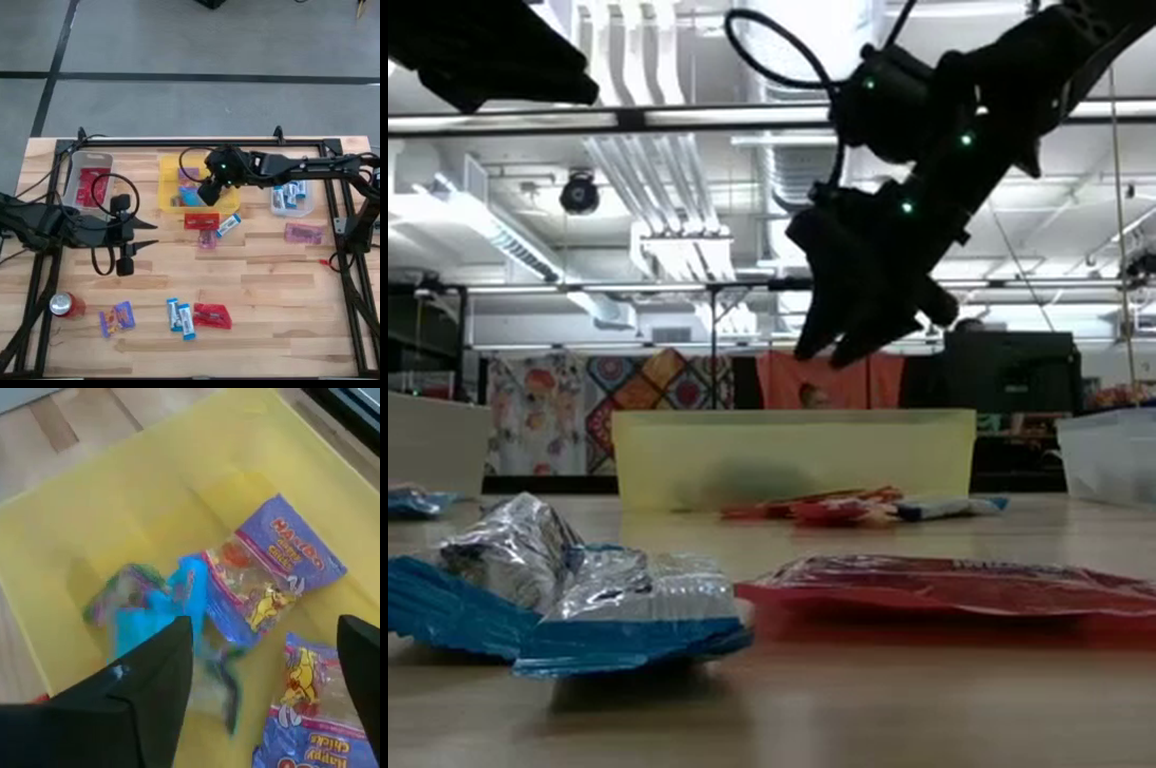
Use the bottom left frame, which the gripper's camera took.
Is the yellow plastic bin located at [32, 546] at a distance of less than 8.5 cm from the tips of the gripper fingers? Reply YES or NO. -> NO
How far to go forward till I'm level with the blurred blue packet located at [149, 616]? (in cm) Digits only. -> 7.8
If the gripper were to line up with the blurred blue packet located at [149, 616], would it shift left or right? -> left
